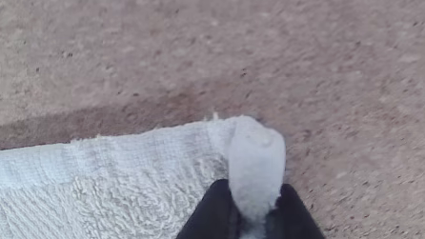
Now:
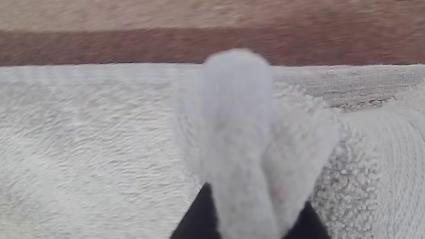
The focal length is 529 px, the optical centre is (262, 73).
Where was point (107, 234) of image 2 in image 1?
out of view
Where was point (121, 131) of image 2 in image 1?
out of view
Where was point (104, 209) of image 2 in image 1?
out of view
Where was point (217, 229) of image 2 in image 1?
on the gripper
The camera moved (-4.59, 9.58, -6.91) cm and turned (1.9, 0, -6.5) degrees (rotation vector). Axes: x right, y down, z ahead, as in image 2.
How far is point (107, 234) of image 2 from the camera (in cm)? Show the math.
Same point in image 1: out of view, so can't triangulate
Depth ≈ 14.7 cm
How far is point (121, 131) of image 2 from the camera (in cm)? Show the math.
Same point in image 1: out of view, so can't triangulate
Depth ≈ 14.2 cm
